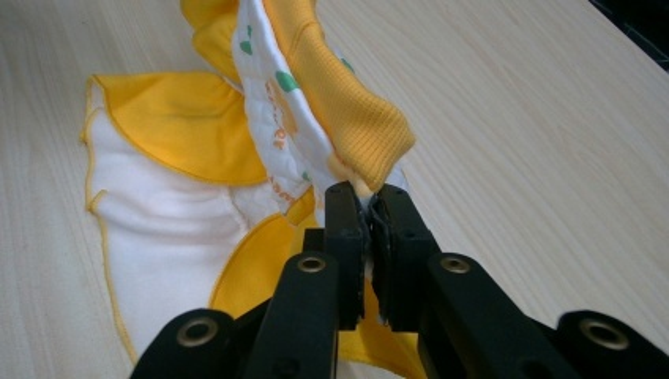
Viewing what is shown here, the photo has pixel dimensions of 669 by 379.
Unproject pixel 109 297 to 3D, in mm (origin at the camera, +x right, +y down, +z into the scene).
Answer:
(-122, 59, 185)

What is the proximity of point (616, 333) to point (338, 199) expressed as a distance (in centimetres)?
6.2

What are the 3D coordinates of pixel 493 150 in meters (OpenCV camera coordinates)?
(0.125, -0.030, 0.269)

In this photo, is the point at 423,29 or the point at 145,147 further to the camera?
the point at 423,29

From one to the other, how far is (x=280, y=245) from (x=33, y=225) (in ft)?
0.46

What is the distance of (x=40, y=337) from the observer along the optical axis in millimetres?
173

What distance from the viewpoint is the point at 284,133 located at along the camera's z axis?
0.450 feet

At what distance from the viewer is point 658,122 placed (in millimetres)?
314

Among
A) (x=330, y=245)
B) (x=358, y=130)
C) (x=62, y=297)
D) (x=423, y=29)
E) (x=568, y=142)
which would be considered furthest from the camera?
(x=423, y=29)

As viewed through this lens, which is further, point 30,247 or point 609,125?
point 609,125

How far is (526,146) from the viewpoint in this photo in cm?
27.6

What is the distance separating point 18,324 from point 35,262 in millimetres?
31

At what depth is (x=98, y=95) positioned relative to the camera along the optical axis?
23.5 cm

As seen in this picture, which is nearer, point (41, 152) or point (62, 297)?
point (62, 297)

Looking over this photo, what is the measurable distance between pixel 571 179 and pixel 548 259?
0.08m

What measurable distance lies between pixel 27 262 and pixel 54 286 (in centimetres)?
2.1

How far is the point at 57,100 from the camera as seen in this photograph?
0.23m

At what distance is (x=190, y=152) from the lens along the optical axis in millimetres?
224

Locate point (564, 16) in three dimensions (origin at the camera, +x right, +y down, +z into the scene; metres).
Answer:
(0.243, -0.182, 0.359)

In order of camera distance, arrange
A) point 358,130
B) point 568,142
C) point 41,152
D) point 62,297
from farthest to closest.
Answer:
point 568,142 → point 41,152 → point 62,297 → point 358,130

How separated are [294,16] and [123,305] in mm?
172

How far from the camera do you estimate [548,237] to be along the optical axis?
0.801ft

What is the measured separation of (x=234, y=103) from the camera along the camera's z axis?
0.24 m
